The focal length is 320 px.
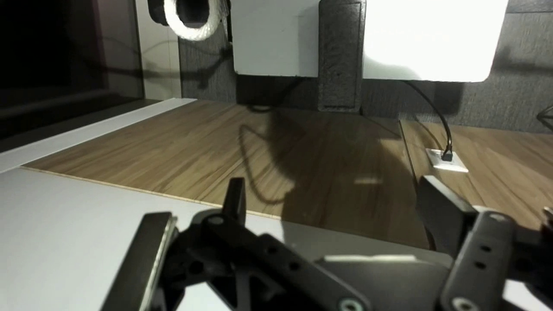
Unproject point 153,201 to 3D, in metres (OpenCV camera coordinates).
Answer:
(-0.253, 0.093, 0.655)

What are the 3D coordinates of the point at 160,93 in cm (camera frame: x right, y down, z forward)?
(-58.6, -31.6, 161.5)

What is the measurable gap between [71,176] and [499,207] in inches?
36.92

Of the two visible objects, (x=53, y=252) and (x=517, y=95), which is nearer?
(x=53, y=252)

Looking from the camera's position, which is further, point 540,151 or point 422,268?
point 540,151

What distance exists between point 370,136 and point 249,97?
65.8 cm

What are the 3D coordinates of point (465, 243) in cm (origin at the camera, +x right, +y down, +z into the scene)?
(5.7, 2.6, 9.5)

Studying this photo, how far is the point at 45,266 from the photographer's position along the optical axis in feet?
1.601

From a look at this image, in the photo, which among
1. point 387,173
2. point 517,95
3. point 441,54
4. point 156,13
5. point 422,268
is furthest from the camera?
point 517,95

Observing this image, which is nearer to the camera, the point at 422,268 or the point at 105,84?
the point at 422,268

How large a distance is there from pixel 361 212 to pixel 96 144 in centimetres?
79.9

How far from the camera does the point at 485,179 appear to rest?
29.44 inches

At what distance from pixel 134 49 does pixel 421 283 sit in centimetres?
174.2

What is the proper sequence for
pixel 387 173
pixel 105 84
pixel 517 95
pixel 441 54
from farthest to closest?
1. pixel 105 84
2. pixel 517 95
3. pixel 387 173
4. pixel 441 54

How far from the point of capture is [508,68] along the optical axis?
1091mm

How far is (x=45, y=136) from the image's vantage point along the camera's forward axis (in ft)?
3.443

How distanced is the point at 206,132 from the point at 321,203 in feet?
1.855

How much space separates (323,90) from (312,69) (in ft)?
0.107

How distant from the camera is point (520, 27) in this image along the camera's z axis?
1.045 metres

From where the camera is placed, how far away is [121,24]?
1.532m

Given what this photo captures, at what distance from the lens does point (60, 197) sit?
0.664 m

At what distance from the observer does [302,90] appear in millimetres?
1426

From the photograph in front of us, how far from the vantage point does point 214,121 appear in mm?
1206
